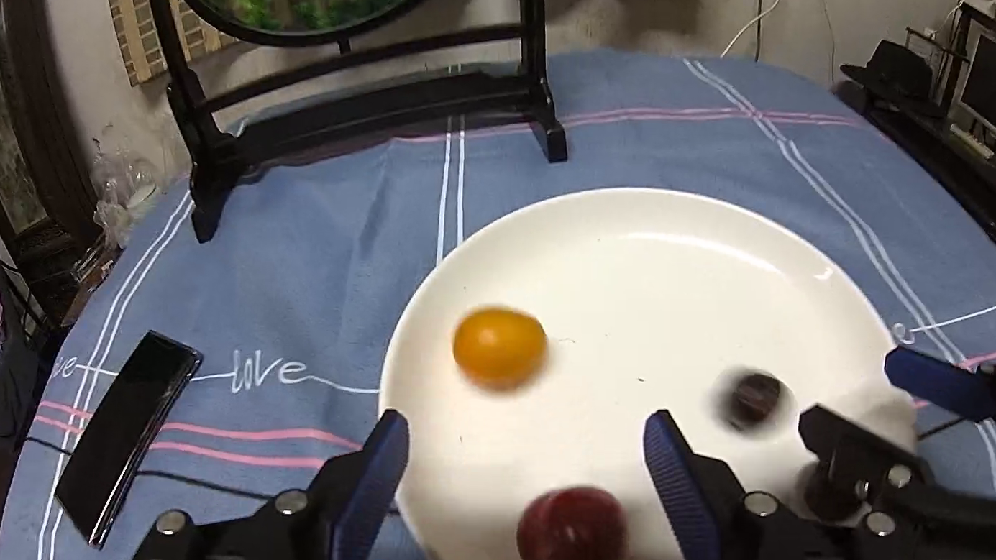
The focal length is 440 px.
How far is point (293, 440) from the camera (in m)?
0.185
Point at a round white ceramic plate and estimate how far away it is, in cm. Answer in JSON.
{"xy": [668, 248], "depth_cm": 25.5}
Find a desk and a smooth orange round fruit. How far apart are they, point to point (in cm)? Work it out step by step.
Desk: at (308, 248), depth ≈ 29.1 cm
Smooth orange round fruit: at (499, 346), depth ≈ 18.7 cm
Difference in the image plane ≈ 15.5 cm
Depth difference = 29.1 - 18.7 = 10.4 cm
Straight-line distance = sqrt(difference in the image plane^2 + depth difference^2) = sqrt(15.5^2 + 10.4^2) = 18.7 cm
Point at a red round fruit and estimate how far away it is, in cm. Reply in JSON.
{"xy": [572, 535], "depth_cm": 12.6}
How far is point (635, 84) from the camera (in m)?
0.445
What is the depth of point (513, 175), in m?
0.353
